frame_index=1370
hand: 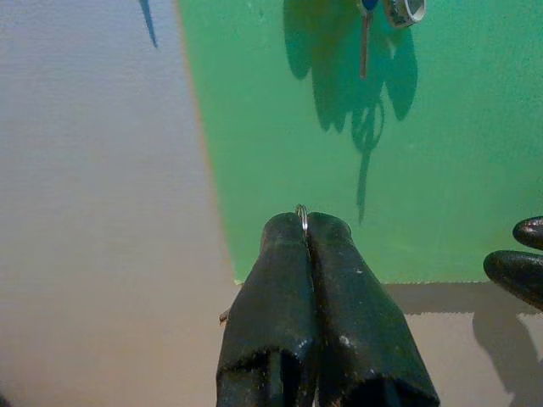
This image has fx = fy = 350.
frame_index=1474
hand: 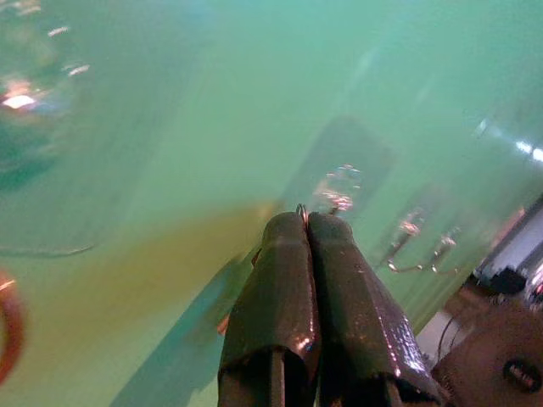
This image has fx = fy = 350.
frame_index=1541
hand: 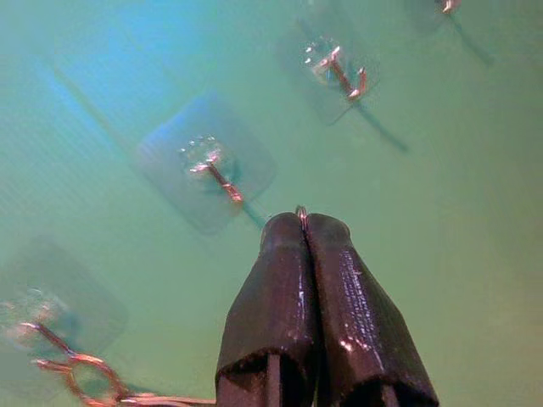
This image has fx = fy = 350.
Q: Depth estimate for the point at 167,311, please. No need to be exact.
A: 18 cm
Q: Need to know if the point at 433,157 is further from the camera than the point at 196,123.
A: yes
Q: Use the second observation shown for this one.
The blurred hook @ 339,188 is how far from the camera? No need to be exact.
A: 13 cm
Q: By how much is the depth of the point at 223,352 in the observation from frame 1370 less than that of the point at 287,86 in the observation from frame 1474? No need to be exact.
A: 3 cm
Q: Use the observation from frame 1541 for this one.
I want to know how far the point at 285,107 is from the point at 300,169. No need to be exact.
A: 4 cm
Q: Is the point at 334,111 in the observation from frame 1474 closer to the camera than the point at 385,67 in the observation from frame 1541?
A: yes
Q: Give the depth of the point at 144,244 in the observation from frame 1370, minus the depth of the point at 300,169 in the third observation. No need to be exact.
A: 9 cm
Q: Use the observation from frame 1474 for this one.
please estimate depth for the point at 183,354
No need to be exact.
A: 12 cm
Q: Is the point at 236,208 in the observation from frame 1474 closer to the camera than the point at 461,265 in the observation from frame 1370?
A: yes
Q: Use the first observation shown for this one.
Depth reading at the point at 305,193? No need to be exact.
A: 24 cm
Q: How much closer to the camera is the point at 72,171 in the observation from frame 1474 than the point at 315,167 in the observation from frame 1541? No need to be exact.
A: 14 cm
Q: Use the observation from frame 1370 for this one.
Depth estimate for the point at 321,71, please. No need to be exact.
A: 20 cm
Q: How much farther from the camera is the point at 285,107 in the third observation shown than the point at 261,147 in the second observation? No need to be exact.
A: 11 cm
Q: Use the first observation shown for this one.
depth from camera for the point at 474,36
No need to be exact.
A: 19 cm
